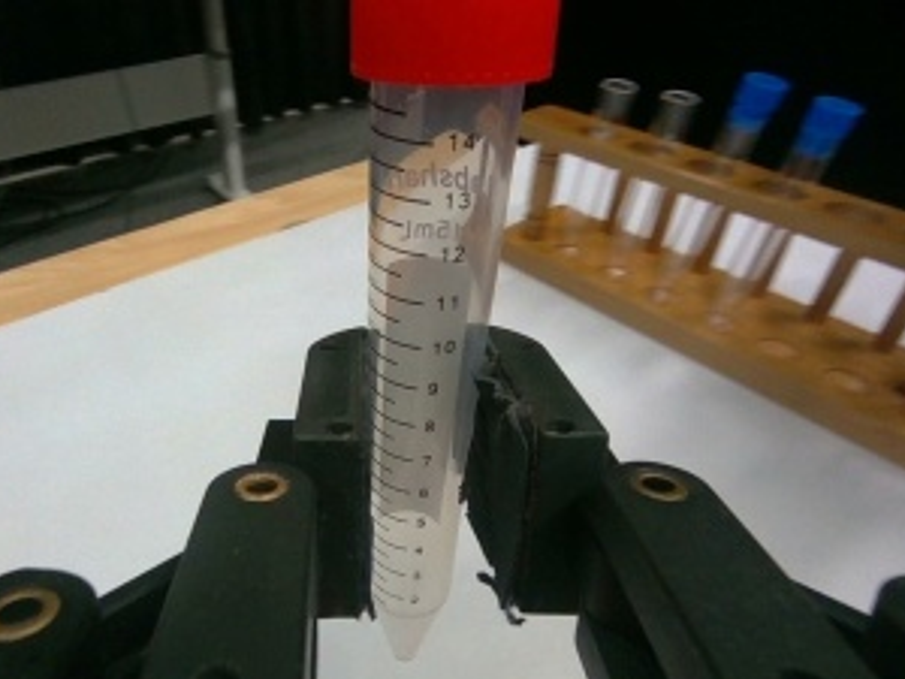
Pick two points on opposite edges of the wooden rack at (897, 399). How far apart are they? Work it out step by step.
Actual size ≈ 9.1 cm
Opposite edges: (723, 374), (782, 180)
Apparent size = √((782 − 723)² + (374 − 180)²) = 203 px
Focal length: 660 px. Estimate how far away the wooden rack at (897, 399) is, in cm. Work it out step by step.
Distance from the camera = focal length × actual size / apparent size = 660 × 9.1 / 203 = 29.6 cm
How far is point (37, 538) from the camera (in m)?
0.241
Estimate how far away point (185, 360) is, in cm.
32.3
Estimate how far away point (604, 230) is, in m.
0.396
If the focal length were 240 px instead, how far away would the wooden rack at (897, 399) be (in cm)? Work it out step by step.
Distance from the camera = focal length × actual size / apparent size = 240 × 9.1 / 203 = 10.8 cm
